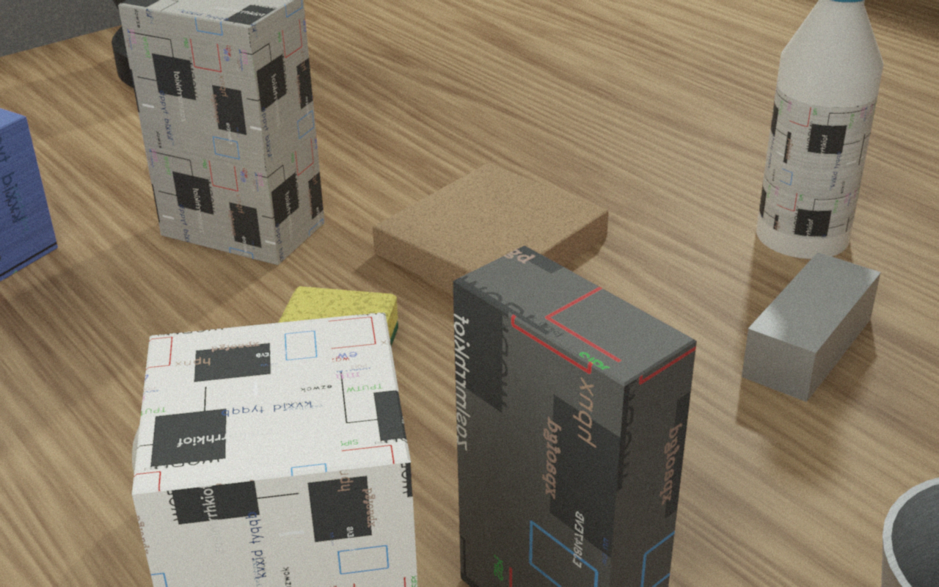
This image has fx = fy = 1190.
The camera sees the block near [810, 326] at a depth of 65.1 cm.
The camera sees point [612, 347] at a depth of 41.7 cm.
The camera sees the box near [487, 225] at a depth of 76.8 cm.
